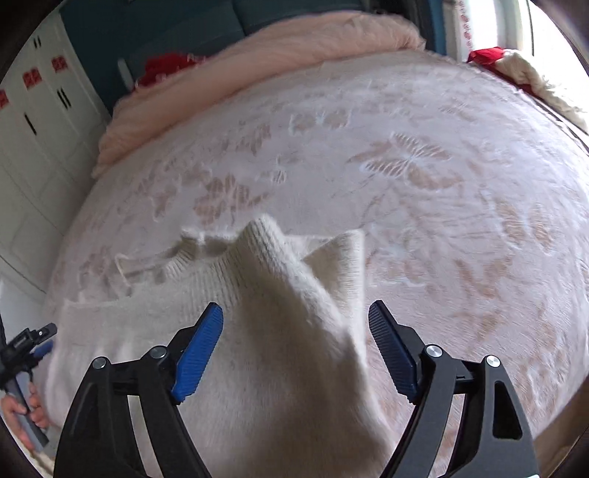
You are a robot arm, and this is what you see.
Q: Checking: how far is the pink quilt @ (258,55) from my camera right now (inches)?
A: 26.0 inches
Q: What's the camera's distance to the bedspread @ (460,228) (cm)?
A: 18.6 centimetres
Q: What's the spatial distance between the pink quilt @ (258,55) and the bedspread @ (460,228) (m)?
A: 0.947 metres
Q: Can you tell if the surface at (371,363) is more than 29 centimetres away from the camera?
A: no
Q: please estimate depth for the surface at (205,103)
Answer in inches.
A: 27.4 inches
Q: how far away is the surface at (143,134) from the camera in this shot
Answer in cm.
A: 69.1 centimetres
